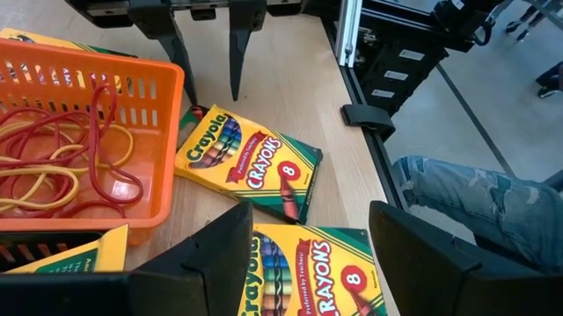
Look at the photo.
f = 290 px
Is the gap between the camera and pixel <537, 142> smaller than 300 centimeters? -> yes
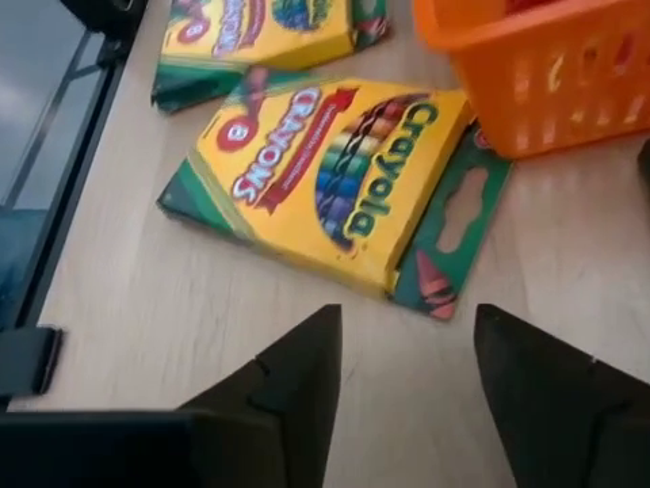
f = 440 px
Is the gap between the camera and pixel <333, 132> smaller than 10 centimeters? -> no
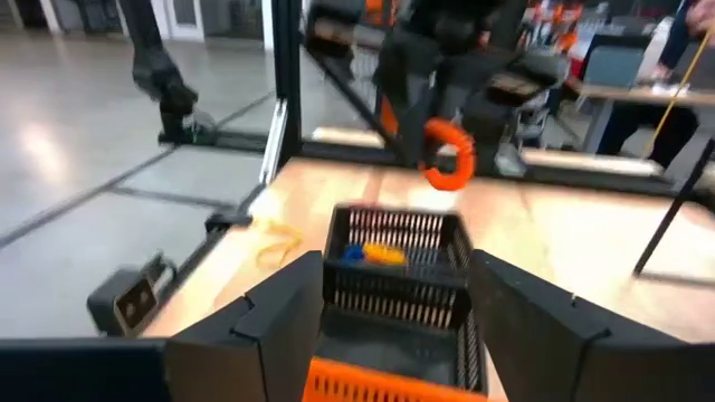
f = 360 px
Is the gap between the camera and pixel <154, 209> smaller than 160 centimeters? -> no
